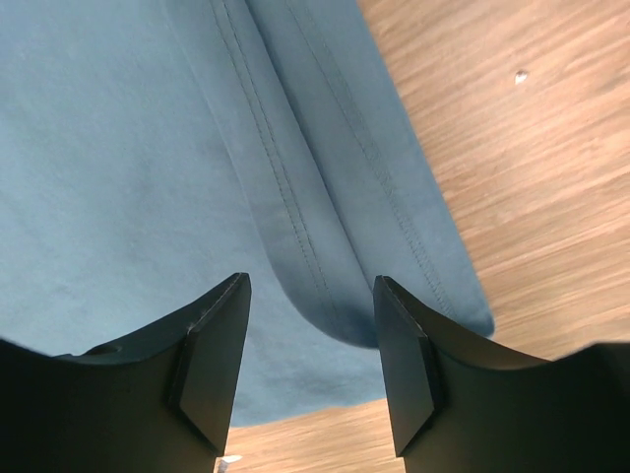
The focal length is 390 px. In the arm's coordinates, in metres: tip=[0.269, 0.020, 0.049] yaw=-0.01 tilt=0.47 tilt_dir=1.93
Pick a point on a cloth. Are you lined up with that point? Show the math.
Cloth: pixel (191, 143)
Where the gripper would land: (325, 240)
Offset right in the picture: about -0.061 m
Offset up in the picture: about 0.044 m
Picture right, in the arm's axes = (cos(yaw), sin(yaw)) = (cos(-0.01), sin(-0.01)) = (1.000, -0.010)
Picture up, in the arm's axes = (-sin(yaw), cos(yaw)) = (0.010, 1.000)
Move = offset right * picture right + offset up * picture up = -0.061 * (1.000, -0.010) + 0.044 * (0.010, 1.000) = (-0.061, 0.045) m
Goal = tip + move = (0.269, 0.020) + (-0.061, 0.045) = (0.208, 0.065) m
Length of the move = sqrt((-0.061)^2 + 0.045^2) = 0.076 m
Lined up (within 0.02 m)? 0.076 >= 0.02, so no
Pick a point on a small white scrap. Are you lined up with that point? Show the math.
Small white scrap: pixel (232, 458)
Where the gripper would land: (325, 240)
Offset right in the picture: about -0.065 m
Offset up in the picture: about -0.180 m
Picture right, in the arm's axes = (cos(yaw), sin(yaw)) = (cos(-0.01), sin(-0.01)) = (1.000, -0.010)
Picture up, in the arm's axes = (-sin(yaw), cos(yaw)) = (0.010, 1.000)
Move = offset right * picture right + offset up * picture up = -0.065 * (1.000, -0.010) + (-0.180) * (0.010, 1.000) = (-0.067, -0.179) m
Goal = tip + move = (0.269, 0.020) + (-0.067, -0.179) = (0.202, -0.159) m
Length of the move = sqrt((-0.067)^2 + (-0.179)^2) = 0.191 m
Lined up (within 0.02 m)? 0.191 >= 0.02, so no
